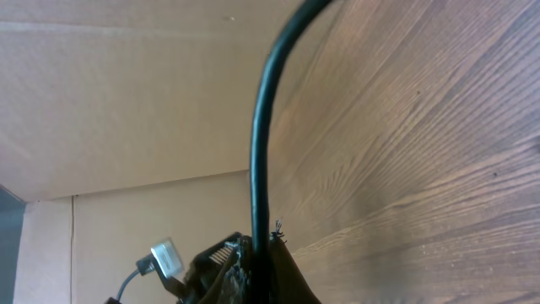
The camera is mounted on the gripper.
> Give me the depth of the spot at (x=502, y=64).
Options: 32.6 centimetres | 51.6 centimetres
32.6 centimetres
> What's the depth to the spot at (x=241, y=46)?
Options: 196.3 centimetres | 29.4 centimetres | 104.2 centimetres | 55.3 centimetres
55.3 centimetres
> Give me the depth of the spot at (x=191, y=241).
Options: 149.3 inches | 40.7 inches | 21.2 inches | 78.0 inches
40.7 inches
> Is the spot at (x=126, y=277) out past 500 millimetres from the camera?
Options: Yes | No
Yes
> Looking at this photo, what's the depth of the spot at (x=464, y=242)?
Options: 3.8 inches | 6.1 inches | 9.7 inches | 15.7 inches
15.7 inches
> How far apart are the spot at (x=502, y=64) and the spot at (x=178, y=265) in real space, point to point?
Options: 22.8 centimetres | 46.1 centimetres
46.1 centimetres
